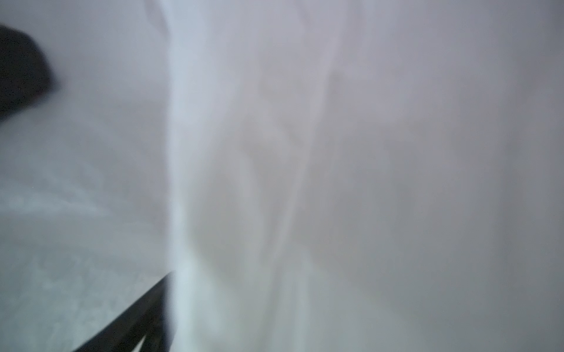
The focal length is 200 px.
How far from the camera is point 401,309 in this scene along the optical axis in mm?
78

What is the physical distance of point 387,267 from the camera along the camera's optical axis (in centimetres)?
20.1

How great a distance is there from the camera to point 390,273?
7.87 inches

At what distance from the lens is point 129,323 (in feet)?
0.215

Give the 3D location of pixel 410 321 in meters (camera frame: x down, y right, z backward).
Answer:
(0.051, 0.049, -0.073)

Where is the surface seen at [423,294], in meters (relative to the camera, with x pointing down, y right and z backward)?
(0.109, 0.138, -0.189)

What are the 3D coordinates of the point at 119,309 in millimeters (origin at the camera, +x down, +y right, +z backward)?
(129, -163, -200)

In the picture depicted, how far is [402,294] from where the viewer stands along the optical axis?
7.8cm

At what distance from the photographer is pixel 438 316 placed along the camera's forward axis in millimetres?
180

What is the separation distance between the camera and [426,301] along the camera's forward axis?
187 mm

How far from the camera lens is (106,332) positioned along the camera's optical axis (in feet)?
0.202

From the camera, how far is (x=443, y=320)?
178mm
